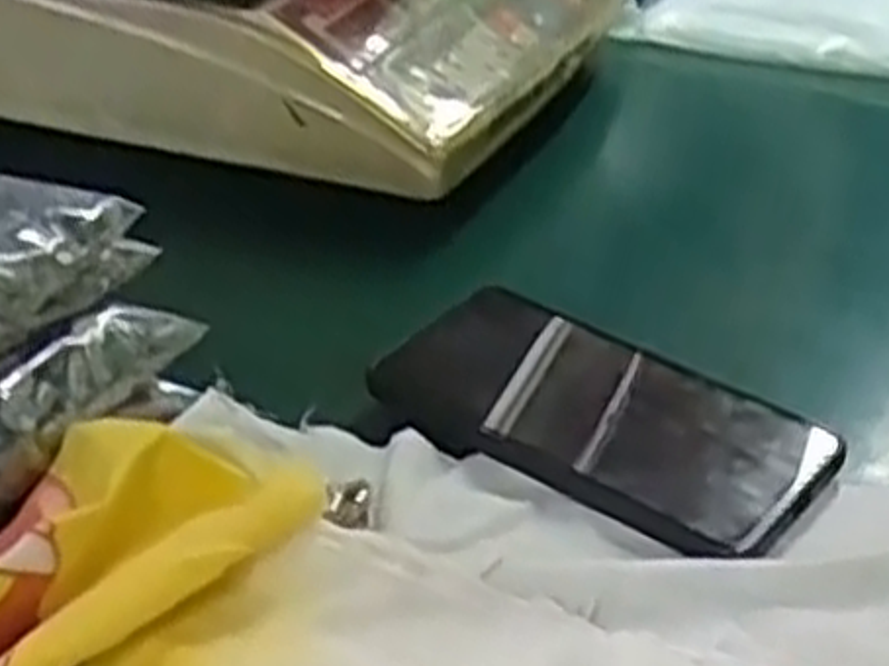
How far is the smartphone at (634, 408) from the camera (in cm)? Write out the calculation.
Edge pixels: (405, 342), (803, 511)
Physical size across the view ≈ 15.4 cm
Size in the image = √((803 − 405)² + (511 − 342)²) = 432 px
Focal length ≈ 1400 px
Depth = focal length × physical size ÷ size in the image = 1400 × 15.4 ÷ 432 = 49.9 cm
